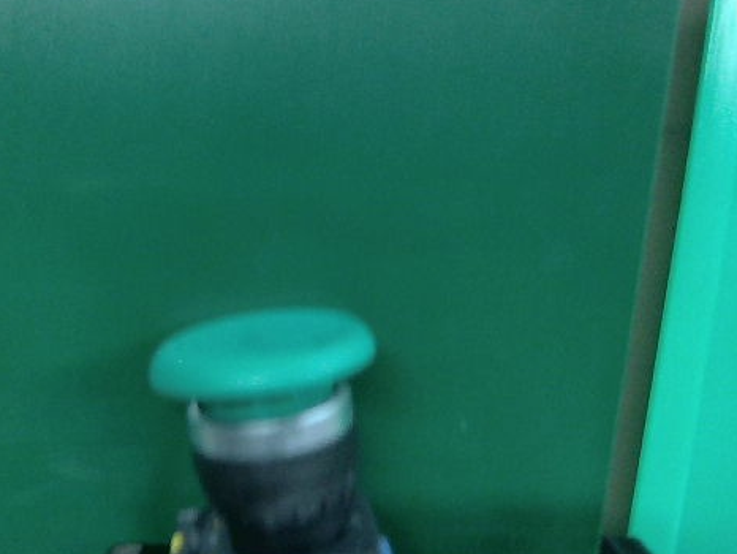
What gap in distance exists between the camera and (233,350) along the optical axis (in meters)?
0.125

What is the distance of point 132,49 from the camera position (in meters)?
0.128

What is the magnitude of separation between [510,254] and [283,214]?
44 millimetres

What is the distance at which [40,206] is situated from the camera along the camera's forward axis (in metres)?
0.128

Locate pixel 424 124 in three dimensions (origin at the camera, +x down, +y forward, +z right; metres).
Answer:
(-0.029, 0.138, 0.010)

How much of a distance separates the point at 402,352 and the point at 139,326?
0.050m

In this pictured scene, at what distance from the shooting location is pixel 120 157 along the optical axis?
0.426 ft

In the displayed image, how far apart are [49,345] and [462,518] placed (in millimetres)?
87

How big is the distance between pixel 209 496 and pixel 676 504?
0.139 meters

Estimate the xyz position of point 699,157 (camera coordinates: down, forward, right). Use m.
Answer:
(-0.031, 0.195, 0.086)

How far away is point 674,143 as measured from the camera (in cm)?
22.0

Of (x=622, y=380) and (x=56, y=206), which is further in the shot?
(x=622, y=380)

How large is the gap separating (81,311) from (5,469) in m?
0.033

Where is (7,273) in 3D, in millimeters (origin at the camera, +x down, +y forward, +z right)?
(-1, 128, -65)

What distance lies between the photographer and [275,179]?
0.135 meters

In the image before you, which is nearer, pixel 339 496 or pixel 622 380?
pixel 339 496

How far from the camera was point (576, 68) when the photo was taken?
0.142 m

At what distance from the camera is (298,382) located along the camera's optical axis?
0.394 ft

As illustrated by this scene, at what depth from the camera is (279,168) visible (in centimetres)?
13.5

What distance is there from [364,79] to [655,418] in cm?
12.6
